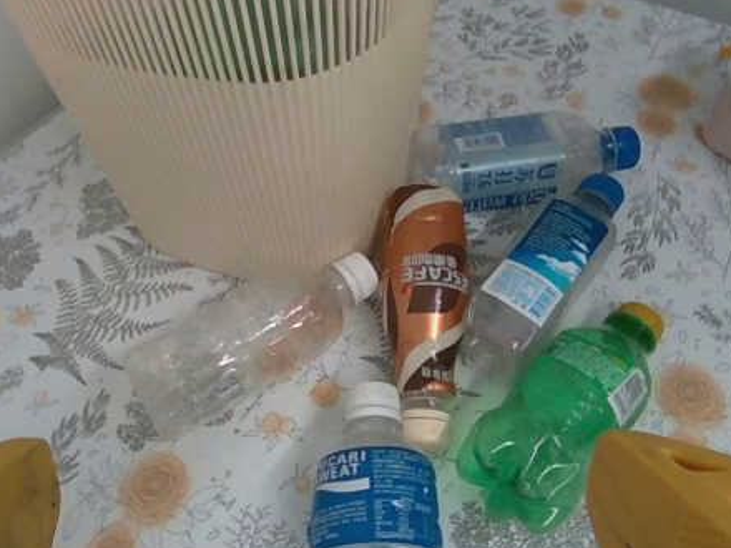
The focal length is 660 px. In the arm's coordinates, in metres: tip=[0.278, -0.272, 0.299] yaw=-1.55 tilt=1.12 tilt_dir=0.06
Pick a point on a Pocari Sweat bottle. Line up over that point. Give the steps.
Pocari Sweat bottle: at (374, 490)
Where the gripper would land: below the image
Gap right in the image ~ 0.004 m
Gap up in the image ~ 0.066 m
Image right, in the arm's axes = (cos(yaw), sin(yaw)) = (cos(-1.55), sin(-1.55)) = (0.021, -1.000)
Image up, in the arm's axes = (-sin(yaw), cos(yaw)) = (1.000, 0.021)
Move = gap right * image right + gap up * image up = 0.004 * (0.021, -1.000) + 0.066 * (1.000, 0.021) = (0.066, -0.003) m
New position = tip + move = (0.278, -0.272) + (0.066, -0.003) = (0.344, -0.275) m
Length of the move = sqrt(0.066**2 + (-0.003)**2) = 0.066 m
Lined up to begin with (within 0.02 m)? 0.066 >= 0.02, so no
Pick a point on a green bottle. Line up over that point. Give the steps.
Green bottle: at (557, 407)
Where the gripper would land: below the image
Gap right in the image ~ 0.100 m
Gap up in the image ~ 0.105 m
Image right, in the arm's axes = (cos(yaw), sin(yaw)) = (cos(-1.55), sin(-1.55)) = (0.021, -1.000)
Image up, in the arm's axes = (-sin(yaw), cos(yaw)) = (1.000, 0.021)
Move = gap right * image right + gap up * image up = 0.100 * (0.021, -1.000) + 0.105 * (1.000, 0.021) = (0.107, -0.098) m
New position = tip + move = (0.278, -0.272) + (0.107, -0.098) = (0.385, -0.370) m
Length of the move = sqrt(0.107**2 + (-0.098)**2) = 0.145 m
Lined up to begin with (within 0.02 m)? 0.145 >= 0.02, so no
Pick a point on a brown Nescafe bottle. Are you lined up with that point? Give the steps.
Brown Nescafe bottle: at (424, 299)
Where the gripper would land: below the image
Gap right in the image ~ 0.041 m
Gap up in the image ~ 0.179 m
Image right, in the arm's axes = (cos(yaw), sin(yaw)) = (cos(-1.55), sin(-1.55)) = (0.021, -1.000)
Image up, in the arm's axes = (-sin(yaw), cos(yaw)) = (1.000, 0.021)
Move = gap right * image right + gap up * image up = 0.041 * (0.021, -1.000) + 0.179 * (1.000, 0.021) = (0.180, -0.037) m
New position = tip + move = (0.278, -0.272) + (0.180, -0.037) = (0.458, -0.309) m
Length of the move = sqrt(0.180**2 + (-0.037)**2) = 0.184 m
Lined up (within 0.02 m)? 0.184 >= 0.02, so no
